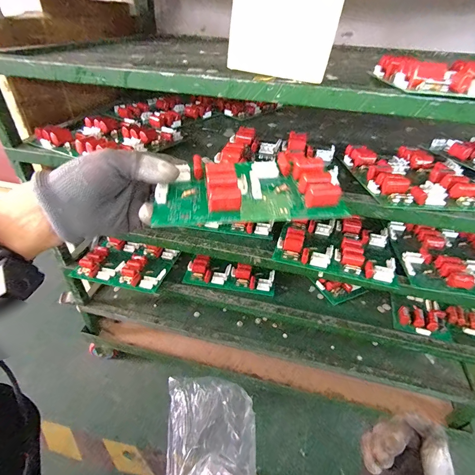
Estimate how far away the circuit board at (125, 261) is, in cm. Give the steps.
Opposite edges: (80, 258), (170, 271)
Actual size: about 18.5 cm
Size in the image = sqrt((170 - 80)^2 + (271 - 258)^2) = 91 px
Focal length: about 290 px
Distance from the camera = focal length * actual size / size in the image = 290 * 18.5 / 91 = 59.0 cm
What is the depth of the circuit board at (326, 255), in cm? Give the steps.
Opposite edges: (279, 234), (396, 264)
Actual size: about 19.5 cm
Size in the image = sqrt((396 - 279)^2 + (264 - 234)^2) = 121 px
Distance from the camera = focal length * actual size / size in the image = 290 * 19.5 / 121 = 46.7 cm
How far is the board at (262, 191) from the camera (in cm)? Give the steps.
Opposite edges: (153, 199), (341, 189)
Actual size: about 17.7 cm
Size in the image = sqrt((341 - 153)^2 + (199 - 189)^2) = 188 px
Distance from the camera = focal length * actual size / size in the image = 290 * 17.7 / 188 = 27.3 cm
